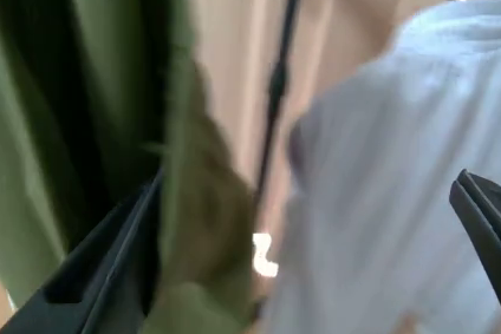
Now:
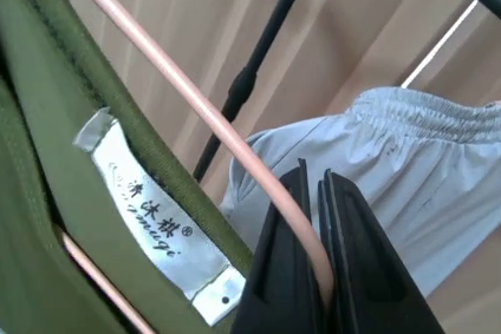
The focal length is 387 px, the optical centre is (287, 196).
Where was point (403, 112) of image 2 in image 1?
[456, 30]
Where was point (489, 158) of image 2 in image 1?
out of view
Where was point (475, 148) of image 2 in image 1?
out of view
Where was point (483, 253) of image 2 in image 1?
out of view
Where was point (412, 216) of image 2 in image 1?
out of view
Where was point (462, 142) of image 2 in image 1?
out of view
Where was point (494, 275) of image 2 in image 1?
out of view
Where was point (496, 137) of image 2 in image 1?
out of view
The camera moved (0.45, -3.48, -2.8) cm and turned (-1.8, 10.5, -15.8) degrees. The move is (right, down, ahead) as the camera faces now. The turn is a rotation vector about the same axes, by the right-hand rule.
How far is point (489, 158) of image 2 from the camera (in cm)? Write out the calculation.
In image 1: out of view, so can't triangulate
Depth ~ 43.1 cm
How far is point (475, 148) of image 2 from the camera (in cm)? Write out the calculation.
In image 1: out of view, so can't triangulate
Depth ~ 42.4 cm
